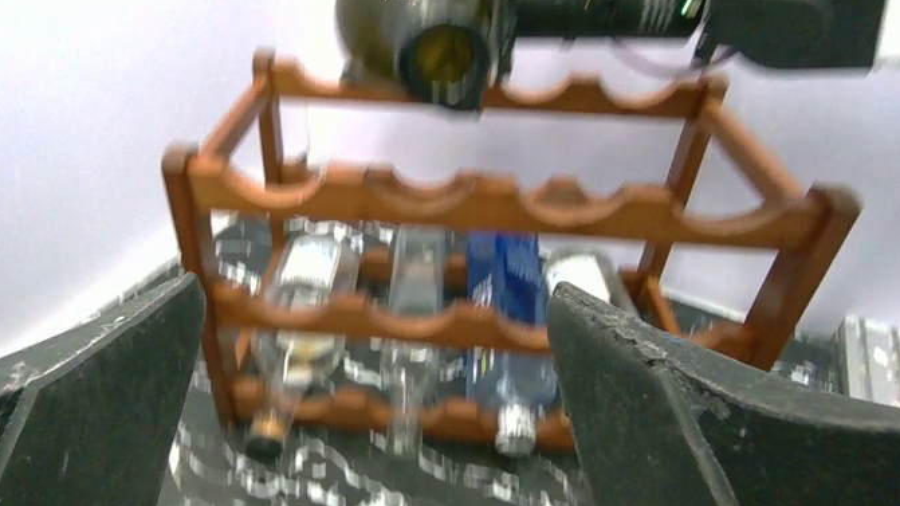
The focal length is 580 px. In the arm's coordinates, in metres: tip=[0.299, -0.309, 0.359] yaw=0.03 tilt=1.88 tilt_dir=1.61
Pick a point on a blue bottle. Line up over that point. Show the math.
Blue bottle: pixel (510, 380)
Where the gripper would land: below the picture
Error right in the picture ≈ 0.118 m
Error up in the picture ≈ 0.225 m
Picture right, in the arm's axes = (cos(yaw), sin(yaw)) = (cos(0.03), sin(0.03)) = (1.000, 0.030)
Picture up, in the arm's axes = (-sin(yaw), cos(yaw)) = (-0.030, 1.000)
Move = error right * picture right + error up * picture up = 0.118 * (1.000, 0.030) + 0.225 * (-0.030, 1.000) = (0.111, 0.229) m
Goal = tip + move = (0.299, -0.309) + (0.111, 0.229) = (0.410, -0.080) m
Distance to move = sqrt(0.111^2 + 0.229^2) = 0.254 m
Already lined up (within 0.02 m)? 0.254 >= 0.02, so no
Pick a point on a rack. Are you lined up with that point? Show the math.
Rack: pixel (798, 223)
Where the gripper would land: below the picture
Error right in the picture ≈ 0.262 m
Error up in the picture ≈ 0.181 m
Picture right, in the arm's axes = (cos(yaw), sin(yaw)) = (cos(0.03), sin(0.03)) = (1.000, 0.030)
Picture up, in the arm's axes = (-sin(yaw), cos(yaw)) = (-0.030, 1.000)
Move = error right * picture right + error up * picture up = 0.262 * (1.000, 0.030) + 0.181 * (-0.030, 1.000) = (0.257, 0.189) m
Goal = tip + move = (0.299, -0.309) + (0.257, 0.189) = (0.556, -0.120) m
Distance to move = sqrt(0.257^2 + 0.189^2) = 0.319 m
Lined up (within 0.02 m)? 0.319 >= 0.02, so no
